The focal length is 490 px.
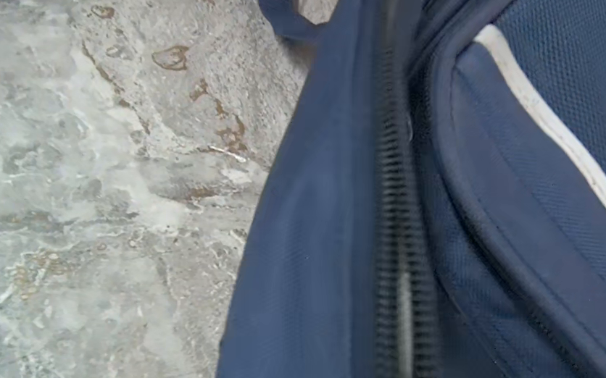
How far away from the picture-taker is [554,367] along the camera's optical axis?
111 mm

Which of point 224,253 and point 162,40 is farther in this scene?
point 162,40

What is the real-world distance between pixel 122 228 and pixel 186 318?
0.131 feet

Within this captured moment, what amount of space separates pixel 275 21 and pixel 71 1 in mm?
86

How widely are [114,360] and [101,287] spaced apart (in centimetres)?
2.5

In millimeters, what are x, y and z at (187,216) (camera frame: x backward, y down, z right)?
(-200, 11, -43)

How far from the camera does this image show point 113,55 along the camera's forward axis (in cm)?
23.2

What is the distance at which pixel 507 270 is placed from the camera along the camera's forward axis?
112mm

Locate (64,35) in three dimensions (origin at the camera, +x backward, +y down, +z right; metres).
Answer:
(-0.231, -0.057, -0.095)

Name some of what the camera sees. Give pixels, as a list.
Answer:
- main zip (404,316)

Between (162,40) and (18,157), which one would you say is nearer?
(18,157)

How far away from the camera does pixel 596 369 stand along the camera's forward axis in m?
0.107

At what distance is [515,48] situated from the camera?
142mm

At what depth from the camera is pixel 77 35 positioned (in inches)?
9.16

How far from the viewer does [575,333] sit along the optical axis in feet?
0.355

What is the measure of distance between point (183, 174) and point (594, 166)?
152 millimetres

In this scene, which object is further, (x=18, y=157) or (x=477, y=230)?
(x=18, y=157)

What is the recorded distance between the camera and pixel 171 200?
0.663 ft
